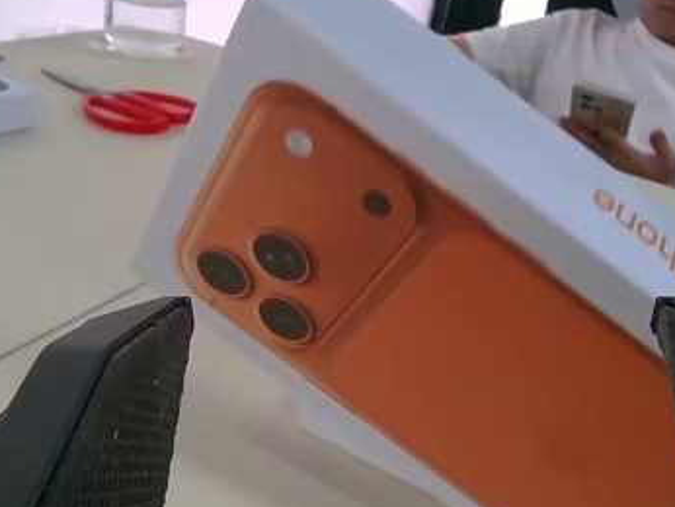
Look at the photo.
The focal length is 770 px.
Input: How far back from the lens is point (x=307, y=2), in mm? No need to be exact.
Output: 161
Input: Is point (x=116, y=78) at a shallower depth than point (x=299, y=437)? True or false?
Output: false
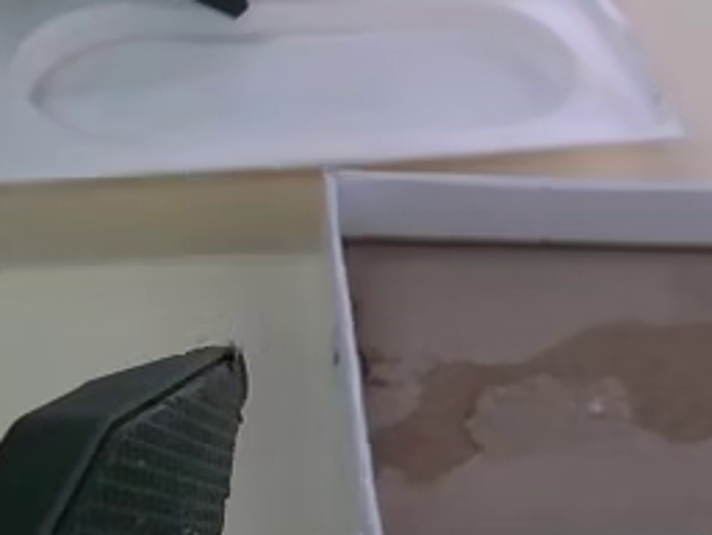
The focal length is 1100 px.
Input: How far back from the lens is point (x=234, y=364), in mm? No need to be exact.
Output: 101
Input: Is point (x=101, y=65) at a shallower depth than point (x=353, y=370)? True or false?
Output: false
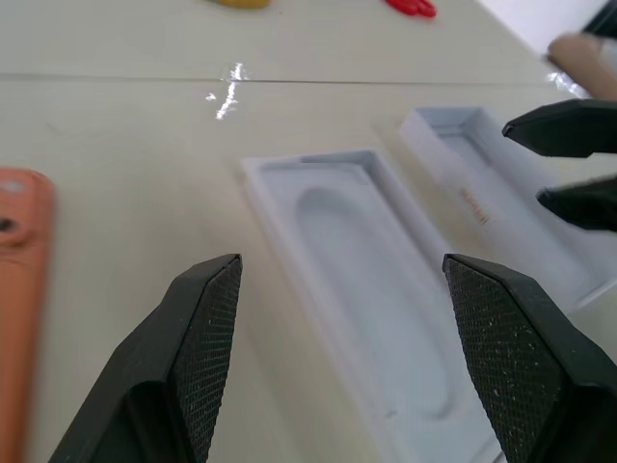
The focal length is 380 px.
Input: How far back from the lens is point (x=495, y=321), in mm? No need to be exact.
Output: 77
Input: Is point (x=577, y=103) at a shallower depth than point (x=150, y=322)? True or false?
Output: false
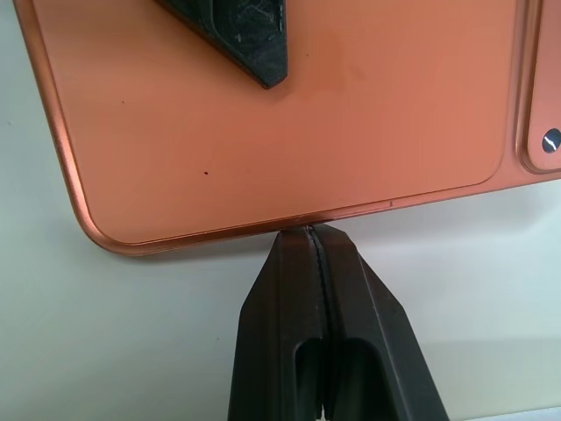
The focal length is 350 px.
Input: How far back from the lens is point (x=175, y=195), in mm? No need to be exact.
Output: 85
